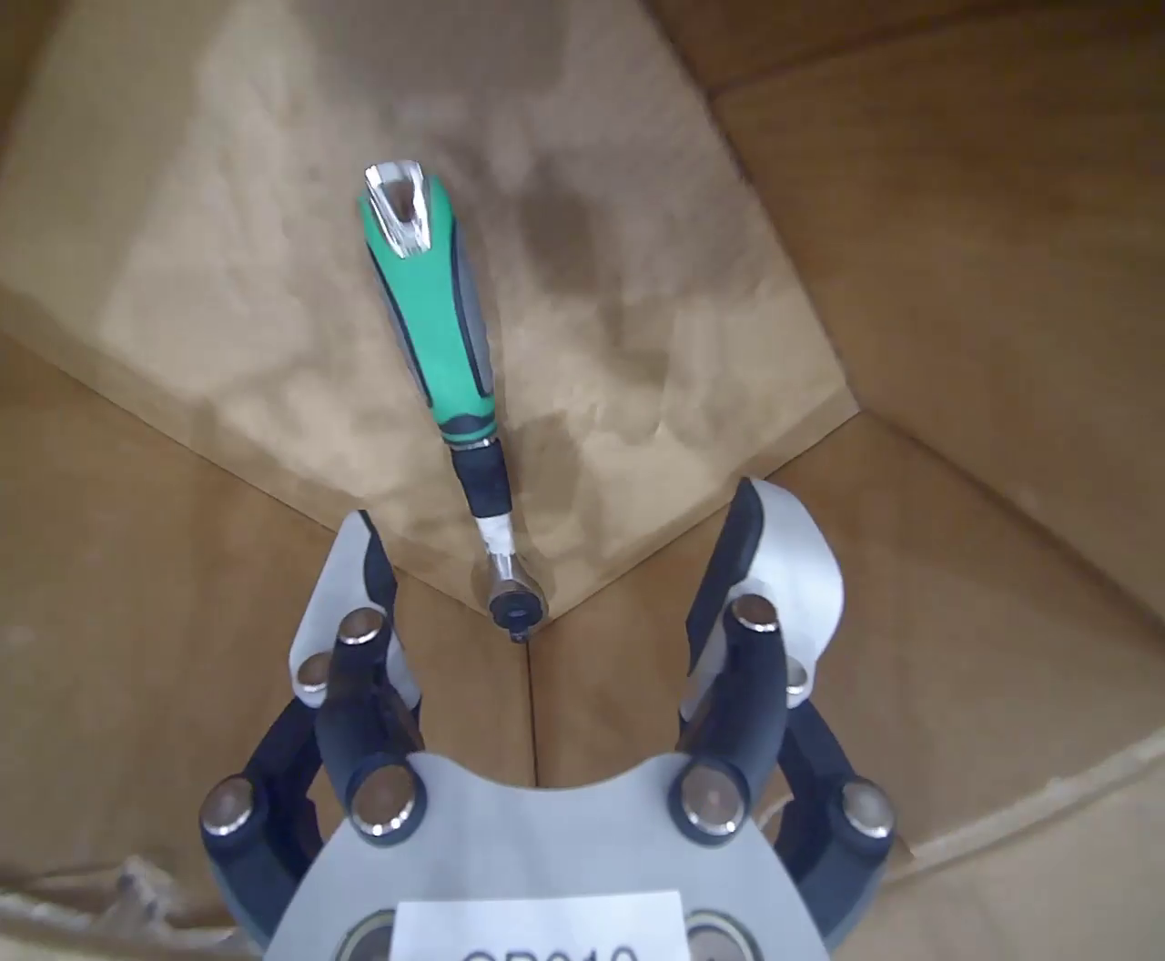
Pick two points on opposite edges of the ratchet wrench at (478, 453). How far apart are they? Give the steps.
True size ≈ 20.0 cm
Edges: (391, 162), (531, 631)
Size in pixels = √((531 - 391)² + (631 - 162)²) = 489 px
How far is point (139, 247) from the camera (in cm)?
13.1
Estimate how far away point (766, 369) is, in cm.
18.2
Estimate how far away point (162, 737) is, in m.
0.12
